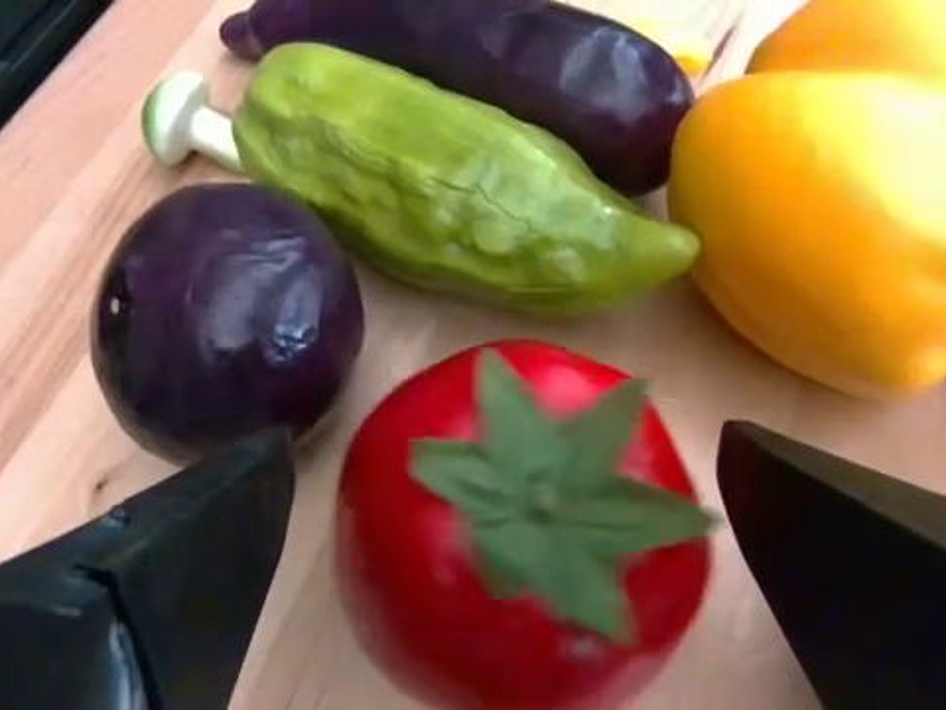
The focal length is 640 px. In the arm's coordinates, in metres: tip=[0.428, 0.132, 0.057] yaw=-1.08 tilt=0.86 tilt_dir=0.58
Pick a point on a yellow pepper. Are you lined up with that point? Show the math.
Yellow pepper: at (864, 188)
Where the gripper would land if lowered straight down: (496, 466)
Error right in the picture ≈ 0.067 m
Error up in the picture ≈ 0.045 m
Picture right, in the arm's axes = (cos(yaw), sin(yaw)) = (cos(-1.08), sin(-1.08)) = (0.471, -0.882)
Picture up, in the arm's axes = (-sin(yaw), cos(yaw)) = (0.882, 0.471)
Move = error right × picture right + error up × picture up = 0.067 × (0.471, -0.882) + 0.045 × (0.882, 0.471) = (0.071, -0.038) m
Goal = tip + move = (0.428, 0.132) + (0.071, -0.038) = (0.499, 0.094) m
Distance to move = √(0.071² + (-0.038)²) = 0.081 m
Lined up (within 0.02 m)? 0.081 ≥ 0.02, so no
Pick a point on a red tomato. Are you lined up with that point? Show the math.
Red tomato: at (529, 521)
Where the gripper would land if lowered straight down: (496, 466)
Error right in the picture ≈ 0.005 m
Error up in the picture ≈ -0.013 m
Picture right, in the arm's axes = (cos(yaw), sin(yaw)) = (cos(-1.08), sin(-1.08)) = (0.471, -0.882)
Picture up, in the arm's axes = (-sin(yaw), cos(yaw)) = (0.882, 0.471)
Move = error right × picture right + error up × picture up = 0.005 × (0.471, -0.882) + (-0.013) × (0.882, 0.471) = (-0.009, -0.011) m
Goal = tip + move = (0.428, 0.132) + (-0.009, -0.011) = (0.419, 0.121) m
Distance to move = √((-0.009)² + (-0.011)²) = 0.014 m
Lined up (within 0.02 m)? 0.014 < 0.02, so yes
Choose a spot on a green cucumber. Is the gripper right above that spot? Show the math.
Green cucumber: at (440, 188)
Where the gripper would land if lowered straight down: (496, 466)
Error right in the picture ≈ -0.010 m
Error up in the picture ≈ 0.068 m
Picture right, in the arm's axes = (cos(yaw), sin(yaw)) = (cos(-1.08), sin(-1.08)) = (0.471, -0.882)
Picture up, in the arm's axes = (-sin(yaw), cos(yaw)) = (0.882, 0.471)
Move = error right × picture right + error up × picture up = -0.010 × (0.471, -0.882) + 0.068 × (0.882, 0.471) = (0.055, 0.041) m
Goal = tip + move = (0.428, 0.132) + (0.055, 0.041) = (0.483, 0.173) m
Distance to move = √(0.055² + 0.041²) = 0.069 m
Lined up (within 0.02 m)? 0.069 ≥ 0.02, so no
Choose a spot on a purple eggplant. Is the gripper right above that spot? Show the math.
Purple eggplant: at (479, 70)
Where the gripper would land if lowered straight down: (496, 466)
Error right in the picture ≈ 0.000 m
Error up in the picture ≈ 0.115 m
Picture right, in the arm's axes = (cos(yaw), sin(yaw)) = (cos(-1.08), sin(-1.08)) = (0.471, -0.882)
Picture up, in the arm's axes = (-sin(yaw), cos(yaw)) = (0.882, 0.471)
Move = error right × picture right + error up × picture up = 0.000 × (0.471, -0.882) + 0.115 × (0.882, 0.471) = (0.101, 0.054) m
Goal = tip + move = (0.428, 0.132) + (0.101, 0.054) = (0.529, 0.186) m
Distance to move = √(0.101² + 0.054²) = 0.115 m
Lined up (within 0.02 m)? 0.115 ≥ 0.02, so no
